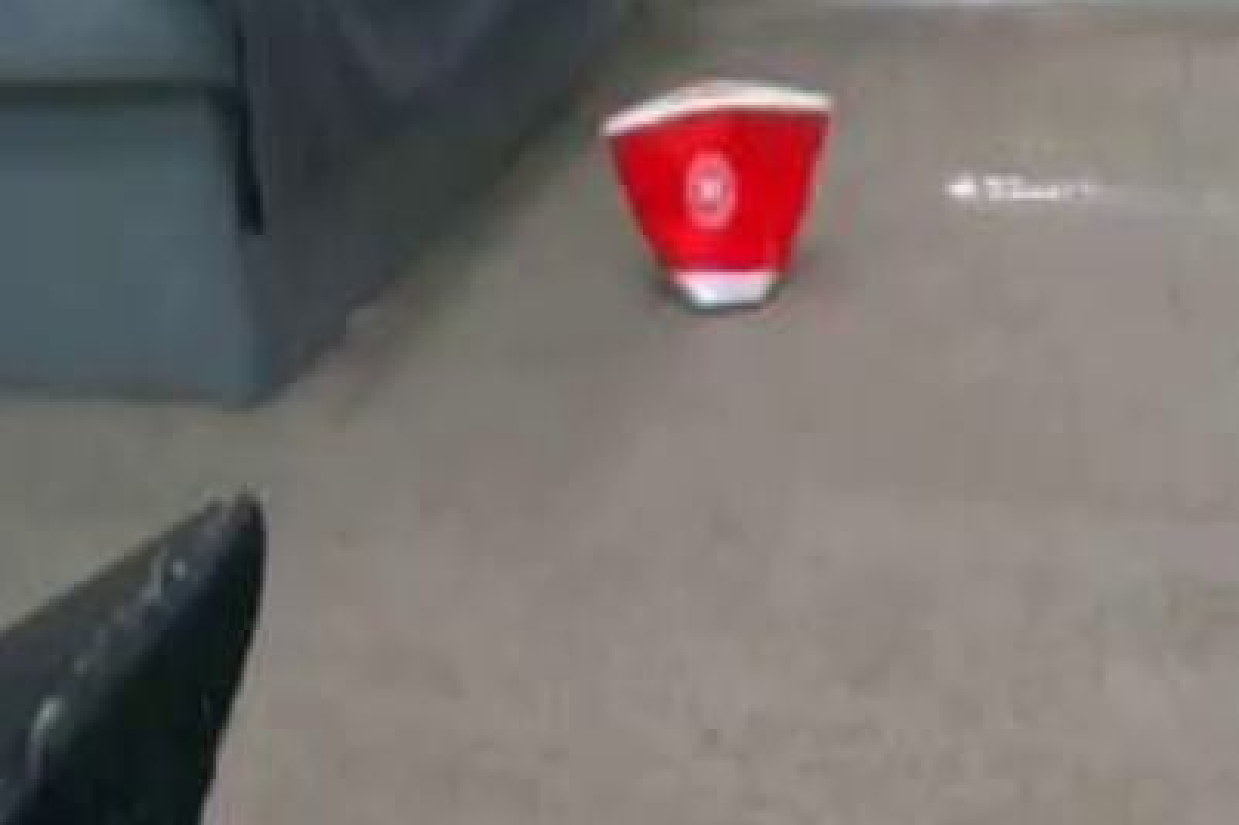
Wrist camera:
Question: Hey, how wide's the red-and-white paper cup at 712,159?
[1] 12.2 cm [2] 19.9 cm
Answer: [1] 12.2 cm

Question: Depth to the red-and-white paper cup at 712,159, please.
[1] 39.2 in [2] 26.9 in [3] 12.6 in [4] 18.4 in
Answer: [1] 39.2 in

